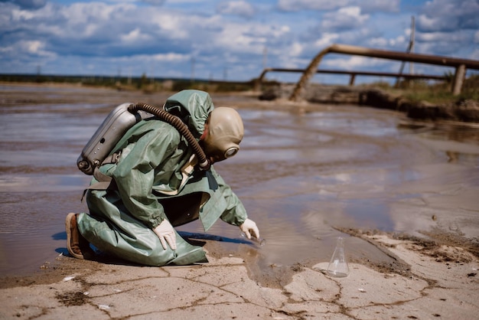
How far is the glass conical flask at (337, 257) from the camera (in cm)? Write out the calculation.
Opposite edges: (343, 237), (330, 275)
Real size ≈ 27.0 cm
Apparent size = √((343 − 330)² + (275 − 237)²) = 40 px
Focal length ≈ 520 px
Depth = focal length × real size / apparent size = 520 × 27.0 / 40 = 351.0 cm
